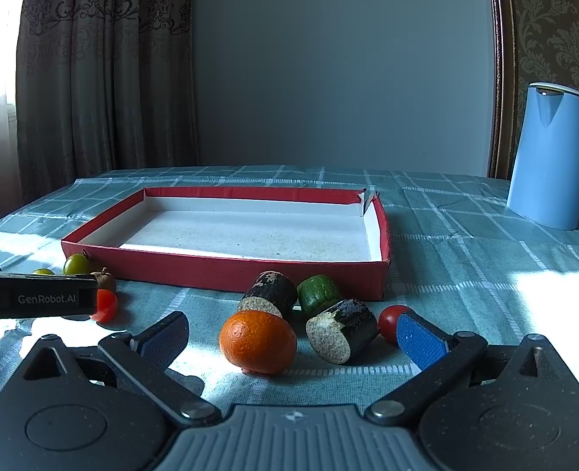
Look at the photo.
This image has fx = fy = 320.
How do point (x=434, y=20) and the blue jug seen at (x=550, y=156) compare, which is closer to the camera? the blue jug seen at (x=550, y=156)
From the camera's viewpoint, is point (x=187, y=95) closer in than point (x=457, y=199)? no
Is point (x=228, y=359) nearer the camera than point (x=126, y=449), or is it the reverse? point (x=126, y=449)
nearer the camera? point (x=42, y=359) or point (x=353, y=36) point (x=42, y=359)
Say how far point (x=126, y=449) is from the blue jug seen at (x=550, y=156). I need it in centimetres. 56.5 cm
